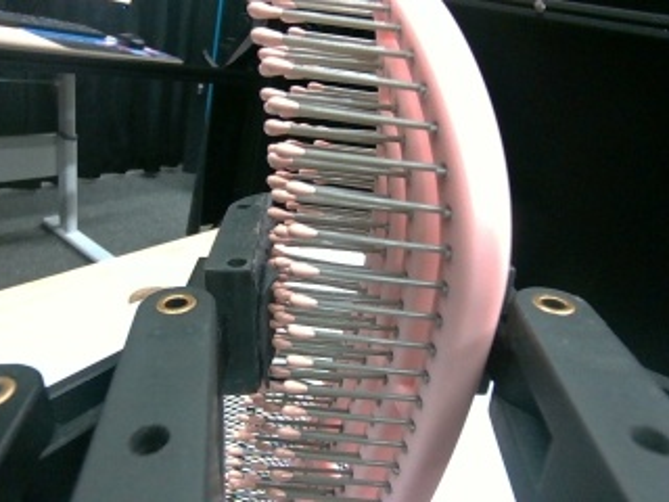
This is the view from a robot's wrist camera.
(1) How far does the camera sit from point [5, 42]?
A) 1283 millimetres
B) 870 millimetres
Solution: B
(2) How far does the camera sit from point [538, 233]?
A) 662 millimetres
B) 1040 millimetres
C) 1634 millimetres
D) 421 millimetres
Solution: B
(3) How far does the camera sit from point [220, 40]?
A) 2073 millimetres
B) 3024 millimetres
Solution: A
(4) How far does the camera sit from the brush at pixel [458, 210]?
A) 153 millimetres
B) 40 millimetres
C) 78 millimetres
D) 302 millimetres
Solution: C
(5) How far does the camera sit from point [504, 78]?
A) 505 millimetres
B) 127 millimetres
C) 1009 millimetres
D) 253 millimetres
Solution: C
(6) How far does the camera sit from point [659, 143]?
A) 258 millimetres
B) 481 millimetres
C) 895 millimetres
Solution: C
